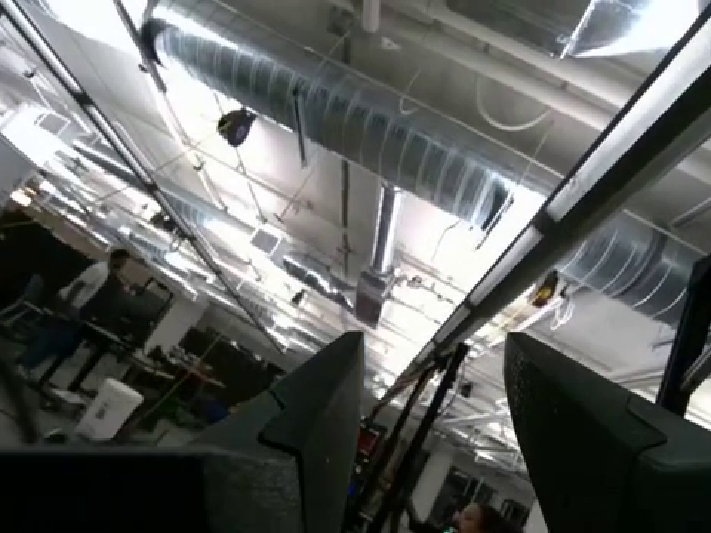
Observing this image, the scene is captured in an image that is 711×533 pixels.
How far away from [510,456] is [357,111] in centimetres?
428.0

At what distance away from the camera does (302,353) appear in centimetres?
575.2

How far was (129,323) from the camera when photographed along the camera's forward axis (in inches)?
222.07

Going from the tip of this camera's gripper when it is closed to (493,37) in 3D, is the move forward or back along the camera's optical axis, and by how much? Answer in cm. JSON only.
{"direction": "forward", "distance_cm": 178.4}

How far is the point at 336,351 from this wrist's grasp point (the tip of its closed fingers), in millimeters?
29

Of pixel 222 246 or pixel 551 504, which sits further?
pixel 222 246

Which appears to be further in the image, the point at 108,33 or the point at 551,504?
the point at 108,33

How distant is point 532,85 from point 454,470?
4227mm

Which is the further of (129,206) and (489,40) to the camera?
(129,206)

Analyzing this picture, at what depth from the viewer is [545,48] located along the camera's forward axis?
177.8 cm

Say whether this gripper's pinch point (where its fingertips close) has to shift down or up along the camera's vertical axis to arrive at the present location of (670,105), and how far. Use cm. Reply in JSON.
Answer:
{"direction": "up", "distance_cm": 40.5}

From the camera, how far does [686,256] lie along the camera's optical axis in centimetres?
226.0

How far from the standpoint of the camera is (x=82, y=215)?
5.814 m

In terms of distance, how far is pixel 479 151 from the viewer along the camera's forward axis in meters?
2.305

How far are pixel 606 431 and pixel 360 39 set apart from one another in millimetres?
2682

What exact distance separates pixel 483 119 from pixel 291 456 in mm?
2567

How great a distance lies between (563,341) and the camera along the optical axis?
4.143m

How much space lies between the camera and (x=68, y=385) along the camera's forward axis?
5.399m

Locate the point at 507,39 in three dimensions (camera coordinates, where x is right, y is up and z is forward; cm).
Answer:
(60.7, 90.9, 186.8)

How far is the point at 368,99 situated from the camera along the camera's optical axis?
2.406 meters

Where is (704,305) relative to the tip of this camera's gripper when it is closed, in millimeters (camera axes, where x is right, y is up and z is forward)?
(558, -45, 633)

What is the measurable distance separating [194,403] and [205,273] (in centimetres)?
149.3

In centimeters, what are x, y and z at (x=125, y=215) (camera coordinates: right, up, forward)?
(-267.2, 59.5, 582.9)

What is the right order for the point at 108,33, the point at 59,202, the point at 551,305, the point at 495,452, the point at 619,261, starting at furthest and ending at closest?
the point at 59,202 > the point at 495,452 > the point at 551,305 > the point at 108,33 > the point at 619,261

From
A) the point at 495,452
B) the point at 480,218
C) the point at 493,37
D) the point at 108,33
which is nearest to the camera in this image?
the point at 493,37

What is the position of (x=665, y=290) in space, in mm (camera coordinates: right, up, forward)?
(1582, -125, 2303)

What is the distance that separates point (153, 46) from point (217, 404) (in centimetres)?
384.8
